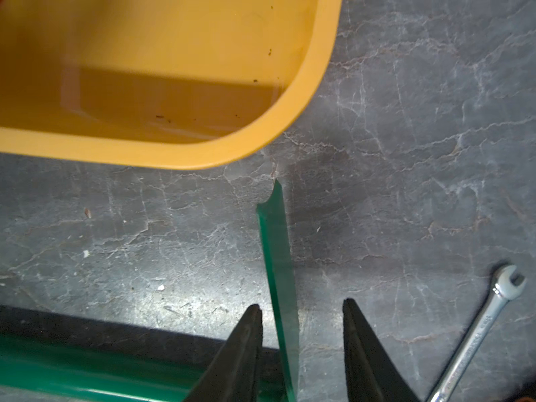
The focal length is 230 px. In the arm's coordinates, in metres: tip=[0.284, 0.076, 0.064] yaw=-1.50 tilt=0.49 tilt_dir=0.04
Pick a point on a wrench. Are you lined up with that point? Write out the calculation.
Wrench: at (508, 289)
Spot straight below the gripper: (300, 278)
Gap right in the picture ≈ 0.136 m
Gap up in the picture ≈ -0.006 m
Picture right, in the arm's axes = (cos(yaw), sin(yaw)) = (cos(-1.50), sin(-1.50)) = (0.071, -0.997)
Picture up, in the arm's axes = (-sin(yaw), cos(yaw)) = (0.997, 0.071)
Move = gap right · picture right + gap up · picture up = 0.136 · (0.071, -0.997) + (-0.006) · (0.997, 0.071) = (0.004, -0.136) m
Goal = tip + move = (0.284, 0.076) + (0.004, -0.136) = (0.288, -0.060) m
Distance to move = √(0.004² + (-0.136)²) = 0.136 m
Lined up (within 0.02 m)? 0.136 ≥ 0.02, so no
